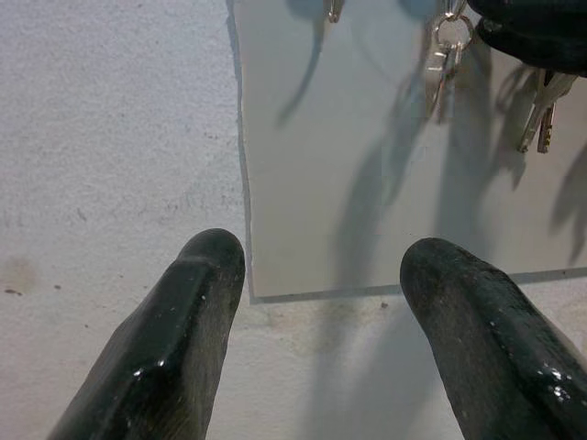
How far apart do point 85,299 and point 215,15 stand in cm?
19.4

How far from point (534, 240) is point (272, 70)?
0.691 ft

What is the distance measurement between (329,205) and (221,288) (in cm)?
16.1

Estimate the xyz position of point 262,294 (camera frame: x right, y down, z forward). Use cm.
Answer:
(-2.2, 5.2, 25.7)

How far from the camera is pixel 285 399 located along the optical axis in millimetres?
297

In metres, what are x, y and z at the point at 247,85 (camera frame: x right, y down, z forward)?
(-0.026, -0.073, 0.205)

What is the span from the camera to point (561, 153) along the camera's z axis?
23.5 centimetres

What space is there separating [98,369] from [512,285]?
76 mm

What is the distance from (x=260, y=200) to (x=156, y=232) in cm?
6.9

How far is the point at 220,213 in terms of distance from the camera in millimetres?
233

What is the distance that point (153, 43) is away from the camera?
0.638ft

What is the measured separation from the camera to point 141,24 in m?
0.19

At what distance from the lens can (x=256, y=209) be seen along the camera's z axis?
233 millimetres

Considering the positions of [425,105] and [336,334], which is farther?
[336,334]

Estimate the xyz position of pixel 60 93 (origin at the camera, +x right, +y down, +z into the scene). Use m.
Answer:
(-0.124, -0.067, 0.199)

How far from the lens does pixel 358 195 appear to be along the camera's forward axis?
234mm

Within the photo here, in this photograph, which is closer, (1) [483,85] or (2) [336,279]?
(1) [483,85]

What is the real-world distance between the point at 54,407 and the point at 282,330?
0.18m

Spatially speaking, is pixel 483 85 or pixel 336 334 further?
pixel 336 334

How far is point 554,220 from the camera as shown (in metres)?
0.25

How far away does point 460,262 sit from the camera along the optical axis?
82mm
